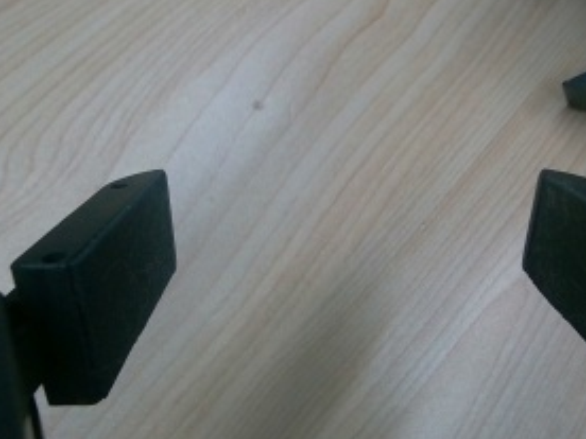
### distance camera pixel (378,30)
The depth is 19.5 cm.

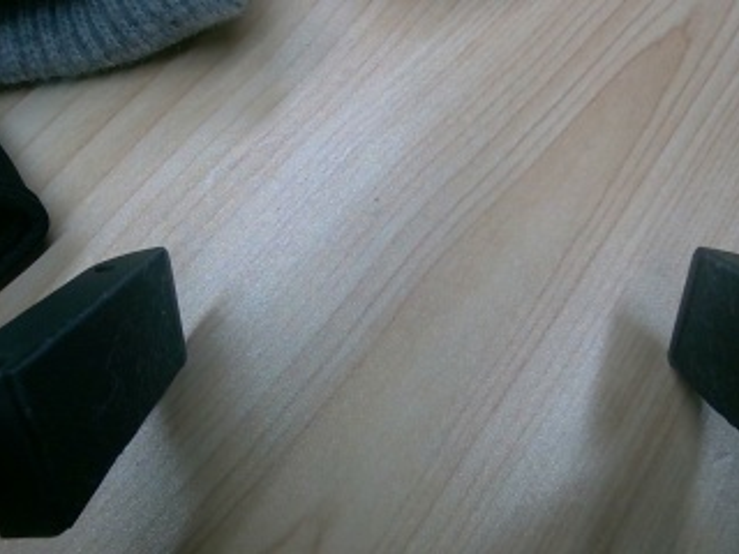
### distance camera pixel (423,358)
The depth is 9.3 cm.

